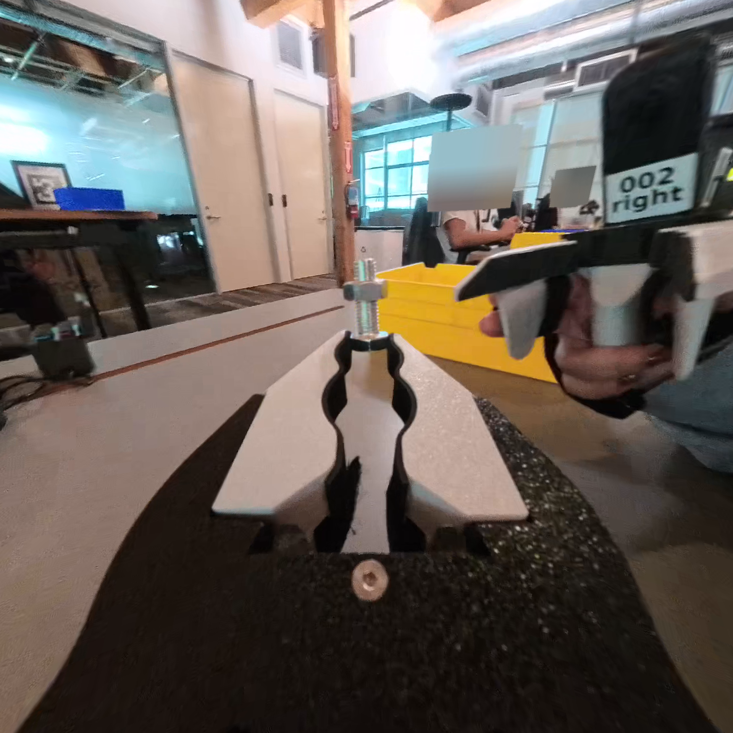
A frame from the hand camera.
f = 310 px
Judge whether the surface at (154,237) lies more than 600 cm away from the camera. No
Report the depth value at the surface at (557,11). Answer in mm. 3241 mm
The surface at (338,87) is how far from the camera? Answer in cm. 308.5 cm
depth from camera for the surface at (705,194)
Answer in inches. 6.6 in
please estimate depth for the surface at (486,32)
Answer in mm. 3578 mm
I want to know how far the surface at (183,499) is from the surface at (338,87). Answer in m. 4.146 m
